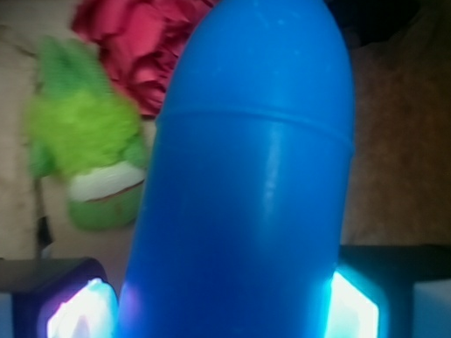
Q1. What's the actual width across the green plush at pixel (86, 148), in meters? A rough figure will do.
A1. Roughly 0.05 m

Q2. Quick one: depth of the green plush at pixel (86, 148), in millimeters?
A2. Roughly 106 mm

